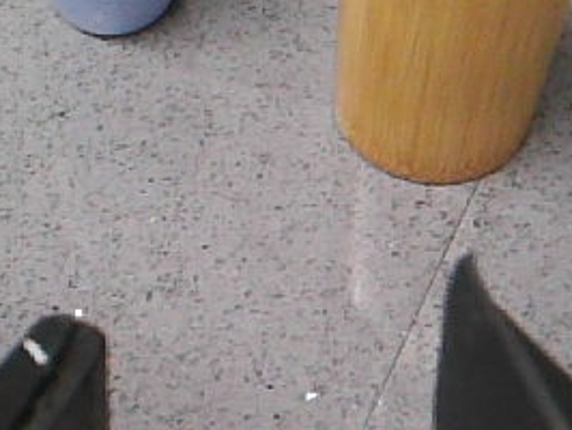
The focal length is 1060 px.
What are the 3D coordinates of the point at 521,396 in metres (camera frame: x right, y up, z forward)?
(0.020, -0.015, 0.093)

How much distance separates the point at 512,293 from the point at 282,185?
95 mm

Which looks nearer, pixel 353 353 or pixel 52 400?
pixel 52 400

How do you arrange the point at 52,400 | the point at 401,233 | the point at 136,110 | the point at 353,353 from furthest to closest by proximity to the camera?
the point at 136,110 > the point at 401,233 > the point at 353,353 > the point at 52,400

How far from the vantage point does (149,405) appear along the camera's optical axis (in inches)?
14.58

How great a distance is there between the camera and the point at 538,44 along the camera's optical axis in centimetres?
35.6

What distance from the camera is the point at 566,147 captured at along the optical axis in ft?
1.398

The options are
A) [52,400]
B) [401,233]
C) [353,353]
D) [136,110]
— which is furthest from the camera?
[136,110]

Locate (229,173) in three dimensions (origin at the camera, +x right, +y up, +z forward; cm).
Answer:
(-2.3, 1.7, 42.0)

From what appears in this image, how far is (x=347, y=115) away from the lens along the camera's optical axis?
41.4 cm

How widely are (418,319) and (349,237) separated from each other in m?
0.041

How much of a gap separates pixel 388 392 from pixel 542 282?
72mm

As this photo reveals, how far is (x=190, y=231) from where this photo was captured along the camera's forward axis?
406 mm

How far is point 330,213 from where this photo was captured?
0.410 metres

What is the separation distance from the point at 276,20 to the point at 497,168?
4.66 inches

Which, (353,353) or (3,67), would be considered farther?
(3,67)

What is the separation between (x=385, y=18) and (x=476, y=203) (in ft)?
0.320

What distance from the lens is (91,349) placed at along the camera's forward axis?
0.349ft

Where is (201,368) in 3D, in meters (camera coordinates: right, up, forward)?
(-0.030, -0.053, 0.377)

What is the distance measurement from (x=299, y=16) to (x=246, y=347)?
0.519ft

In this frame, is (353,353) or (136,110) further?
(136,110)

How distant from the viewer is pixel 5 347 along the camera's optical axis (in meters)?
0.381

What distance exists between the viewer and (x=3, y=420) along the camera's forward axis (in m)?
0.090
